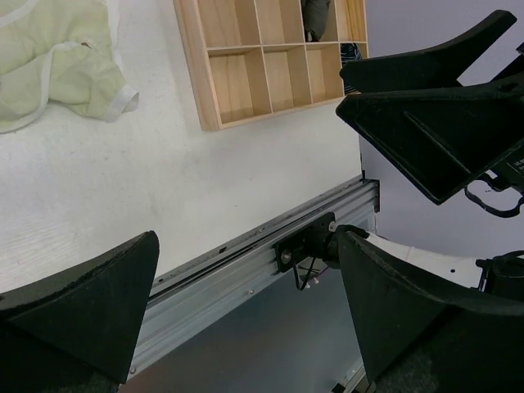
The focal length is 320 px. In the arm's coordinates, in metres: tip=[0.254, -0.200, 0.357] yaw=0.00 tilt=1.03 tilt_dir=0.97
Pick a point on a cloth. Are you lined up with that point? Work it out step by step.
Cloth: at (59, 57)
Going straight down, the gripper lands at: (72, 192)
Error right in the picture ≈ -0.010 m
Error up in the picture ≈ 0.158 m
Picture right, in the arm's axes = (cos(yaw), sin(yaw)) = (cos(0.00), sin(0.00)) = (1.000, 0.000)
Picture up, in the arm's axes = (-sin(yaw), cos(yaw)) = (0.000, 1.000)
Move = error right × picture right + error up × picture up = -0.010 × (1.000, 0.000) + 0.158 × (0.000, 1.000) = (-0.010, 0.158) m
New position = tip + move = (0.254, -0.200) + (-0.010, 0.158) = (0.244, -0.042) m
Distance to move = √((-0.010)² + 0.158²) = 0.158 m
Lined up (within 0.02 m)? 0.158 ≥ 0.02, so no
